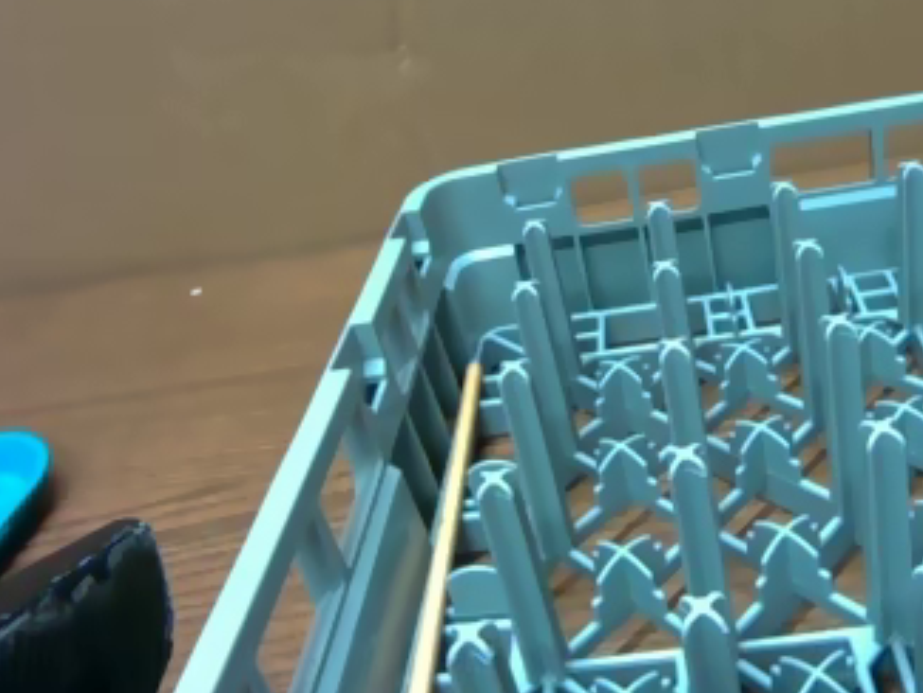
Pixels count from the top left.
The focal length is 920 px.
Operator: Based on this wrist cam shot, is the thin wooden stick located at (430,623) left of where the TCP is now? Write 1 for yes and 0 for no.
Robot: 1
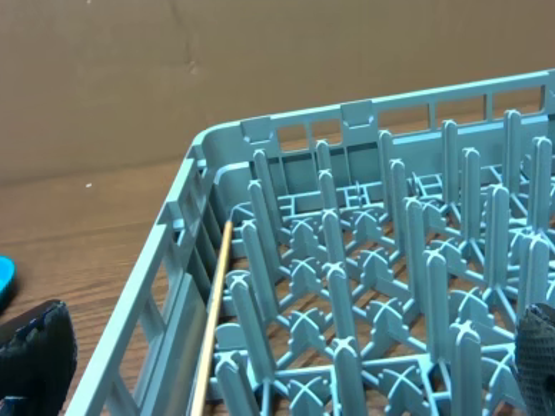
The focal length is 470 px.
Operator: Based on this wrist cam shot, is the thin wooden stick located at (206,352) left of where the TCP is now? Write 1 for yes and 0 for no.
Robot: 1
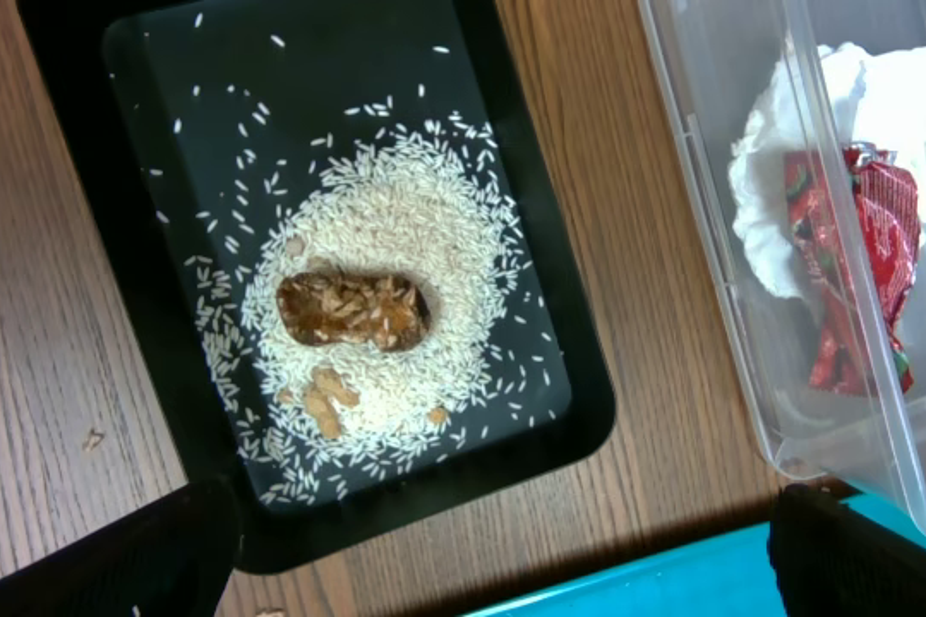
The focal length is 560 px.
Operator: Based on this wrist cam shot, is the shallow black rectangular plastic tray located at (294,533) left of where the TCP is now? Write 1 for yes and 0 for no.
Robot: 1
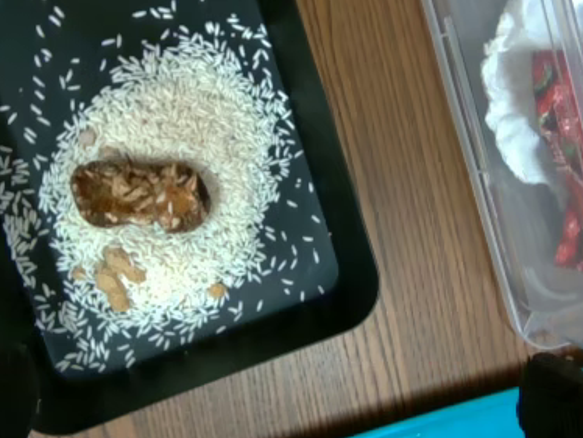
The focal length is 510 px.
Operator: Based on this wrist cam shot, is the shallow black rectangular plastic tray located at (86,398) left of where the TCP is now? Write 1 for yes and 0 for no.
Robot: 1
